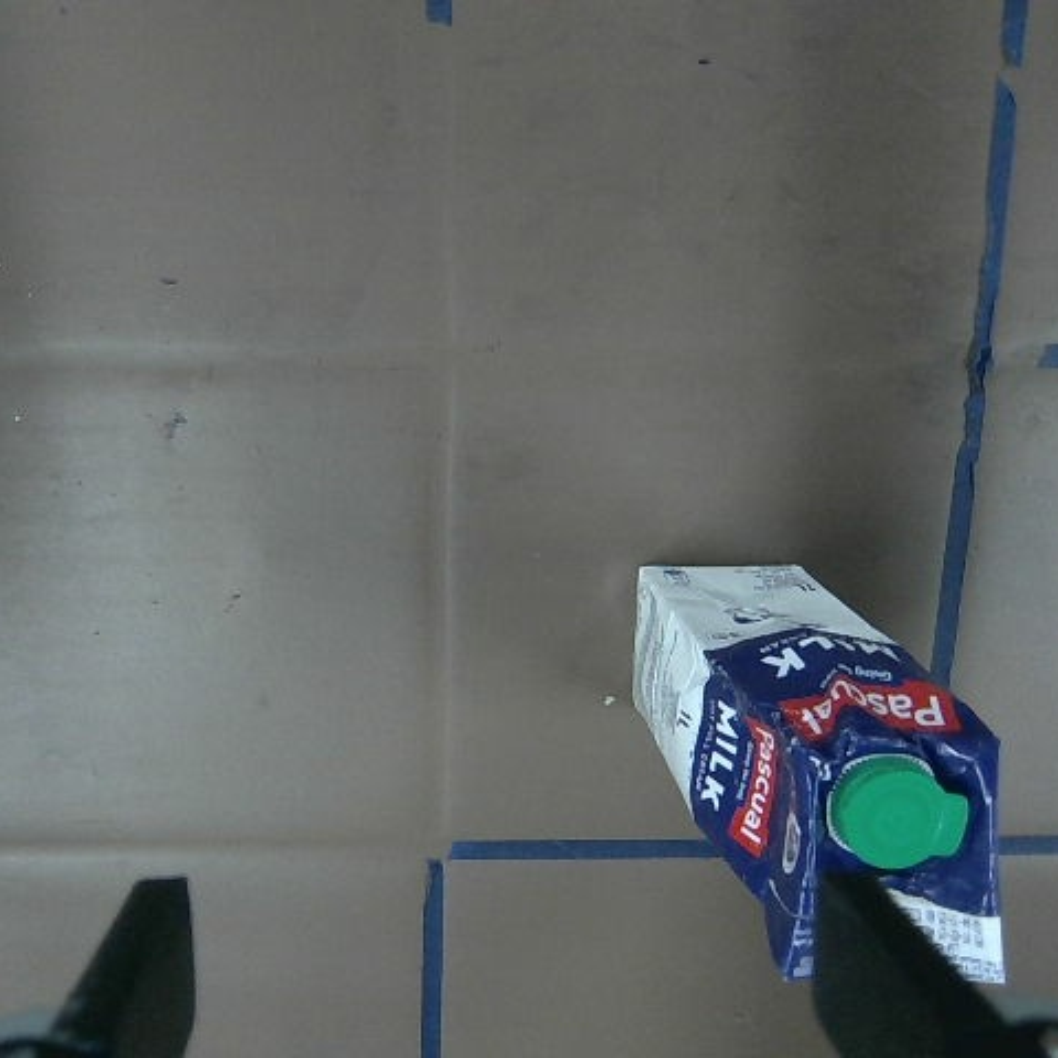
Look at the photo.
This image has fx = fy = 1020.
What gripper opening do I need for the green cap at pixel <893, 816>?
37 mm
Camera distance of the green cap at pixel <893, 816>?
284 mm
